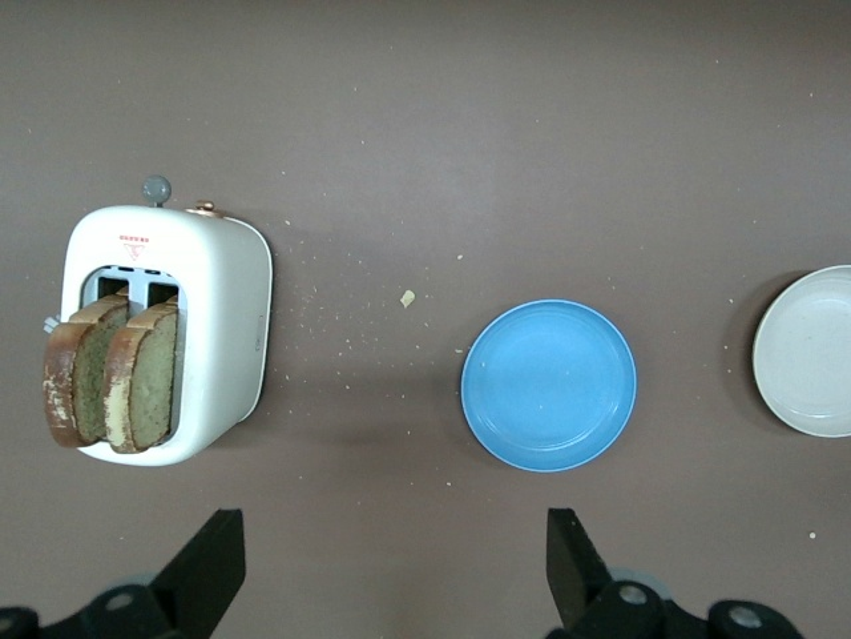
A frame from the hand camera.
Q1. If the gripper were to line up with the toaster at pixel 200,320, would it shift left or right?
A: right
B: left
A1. B

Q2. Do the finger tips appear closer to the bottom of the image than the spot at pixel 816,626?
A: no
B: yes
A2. A

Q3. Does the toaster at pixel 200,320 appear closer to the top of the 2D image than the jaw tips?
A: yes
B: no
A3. A

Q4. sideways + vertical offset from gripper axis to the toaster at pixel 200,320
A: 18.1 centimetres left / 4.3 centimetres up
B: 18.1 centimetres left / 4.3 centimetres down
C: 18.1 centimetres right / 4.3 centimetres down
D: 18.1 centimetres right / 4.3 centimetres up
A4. A

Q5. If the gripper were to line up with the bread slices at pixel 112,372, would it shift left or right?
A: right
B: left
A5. B

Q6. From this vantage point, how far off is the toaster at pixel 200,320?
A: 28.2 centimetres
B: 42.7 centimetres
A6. B

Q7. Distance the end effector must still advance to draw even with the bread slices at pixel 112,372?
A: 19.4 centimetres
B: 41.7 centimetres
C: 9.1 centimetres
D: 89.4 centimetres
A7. A

